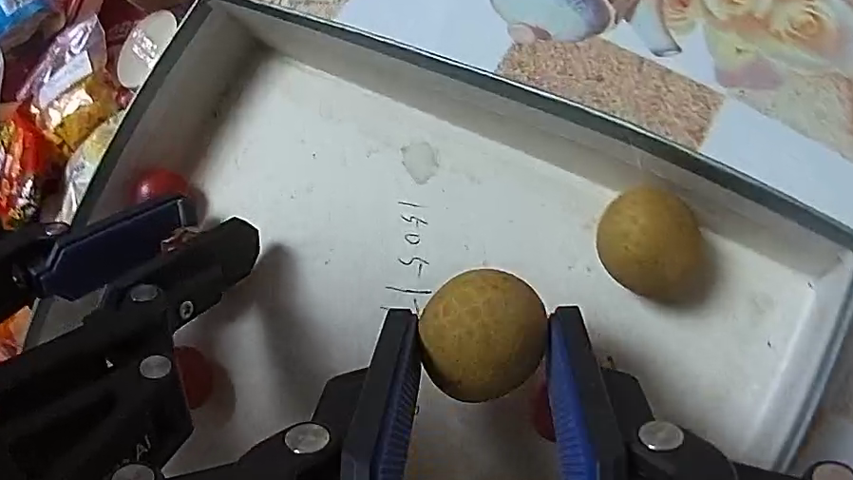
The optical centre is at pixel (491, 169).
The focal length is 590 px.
Please state where the tan longan is relative to the camera as three numbers (x, y, z) in centimetres, using axes x right, y forward, z up. -> (0.1, 10.7, -2.9)
